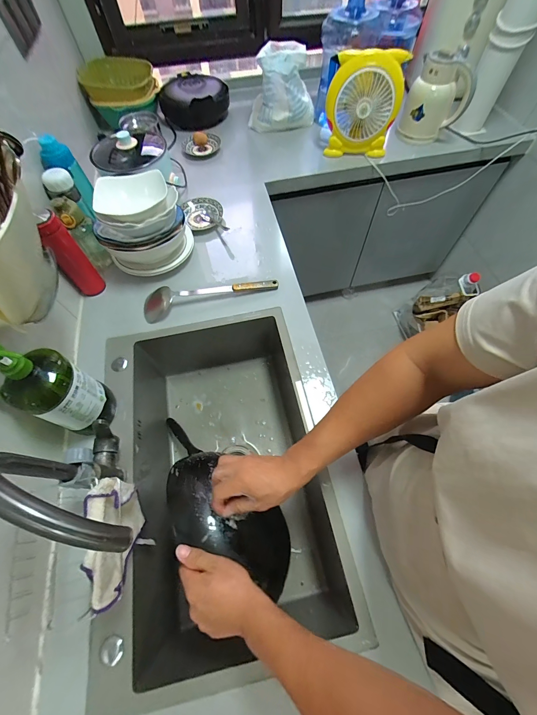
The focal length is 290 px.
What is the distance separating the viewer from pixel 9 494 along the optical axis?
25.1 cm

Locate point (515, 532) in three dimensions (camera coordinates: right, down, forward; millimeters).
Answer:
(194, 138, 226)

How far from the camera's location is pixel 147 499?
63.4 cm

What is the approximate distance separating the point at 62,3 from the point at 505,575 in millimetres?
2159

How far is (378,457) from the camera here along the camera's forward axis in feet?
1.739

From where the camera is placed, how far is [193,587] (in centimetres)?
39.3

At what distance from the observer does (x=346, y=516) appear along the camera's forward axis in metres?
0.548

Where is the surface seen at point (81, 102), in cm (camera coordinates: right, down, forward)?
(-73.6, -100.7, 113.0)

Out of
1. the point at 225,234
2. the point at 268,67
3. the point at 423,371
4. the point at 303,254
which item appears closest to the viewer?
the point at 423,371

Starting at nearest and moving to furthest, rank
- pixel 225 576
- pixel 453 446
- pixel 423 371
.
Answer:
pixel 453 446 < pixel 423 371 < pixel 225 576

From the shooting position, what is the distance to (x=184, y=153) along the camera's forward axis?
3.749ft

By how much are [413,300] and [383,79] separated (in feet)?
3.172

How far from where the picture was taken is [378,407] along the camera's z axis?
389mm

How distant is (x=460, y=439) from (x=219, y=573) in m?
0.357

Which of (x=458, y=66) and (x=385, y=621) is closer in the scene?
(x=385, y=621)

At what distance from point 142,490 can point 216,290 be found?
1.675 feet

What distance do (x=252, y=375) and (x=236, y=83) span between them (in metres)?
1.516

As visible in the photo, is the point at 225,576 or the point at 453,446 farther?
the point at 225,576

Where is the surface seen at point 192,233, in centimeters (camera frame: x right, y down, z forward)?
(-23.1, -37.9, 87.3)

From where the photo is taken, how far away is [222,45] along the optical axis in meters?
1.452

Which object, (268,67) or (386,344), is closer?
(268,67)

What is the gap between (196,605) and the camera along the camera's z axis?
386 mm

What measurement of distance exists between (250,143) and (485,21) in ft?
4.195
